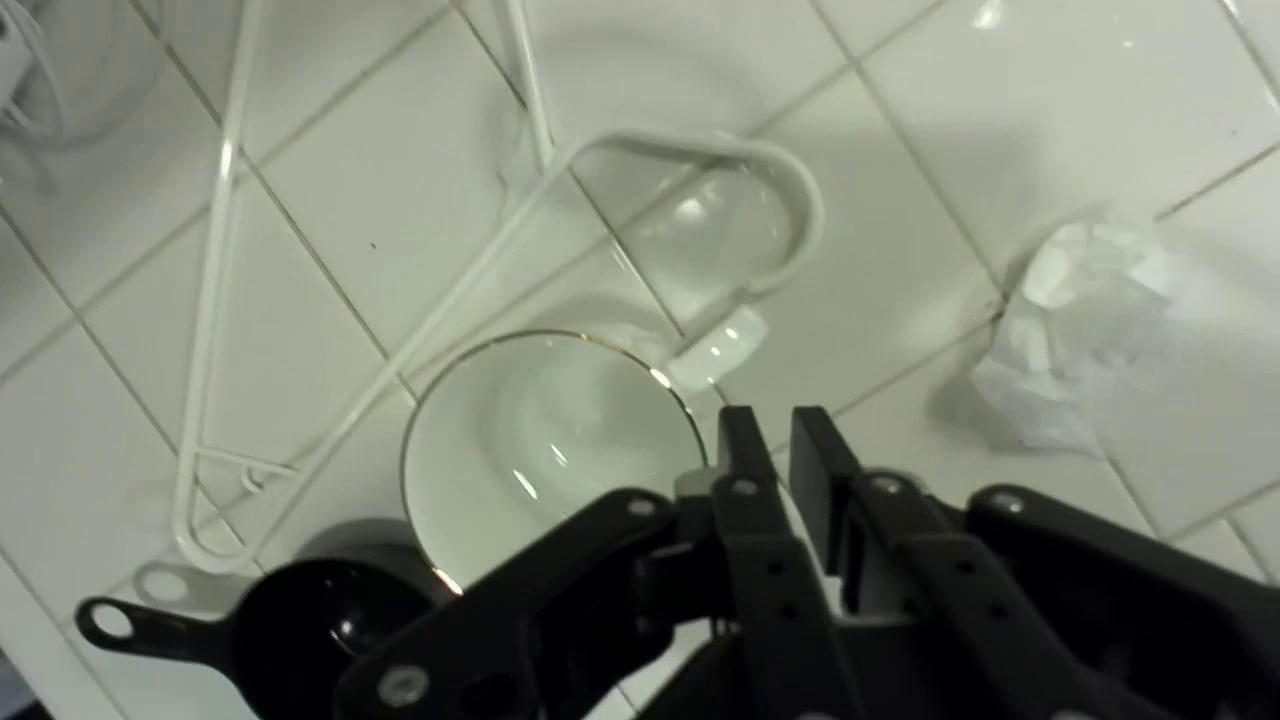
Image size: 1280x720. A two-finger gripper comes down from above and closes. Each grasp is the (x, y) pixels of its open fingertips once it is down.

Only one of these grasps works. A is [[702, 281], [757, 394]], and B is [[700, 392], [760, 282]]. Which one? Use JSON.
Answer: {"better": "A", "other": "finger_hits_object"}

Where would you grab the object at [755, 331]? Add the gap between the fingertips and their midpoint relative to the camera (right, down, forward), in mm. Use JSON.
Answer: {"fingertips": [[683, 303], [747, 394]], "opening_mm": 36, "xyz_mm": [23, -5, 236]}

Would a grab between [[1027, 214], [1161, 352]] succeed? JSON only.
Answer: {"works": true}

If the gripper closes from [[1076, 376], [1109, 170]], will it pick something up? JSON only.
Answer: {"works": false, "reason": "slips"}

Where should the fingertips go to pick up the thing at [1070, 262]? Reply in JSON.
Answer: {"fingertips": [[993, 426], [1131, 213]]}

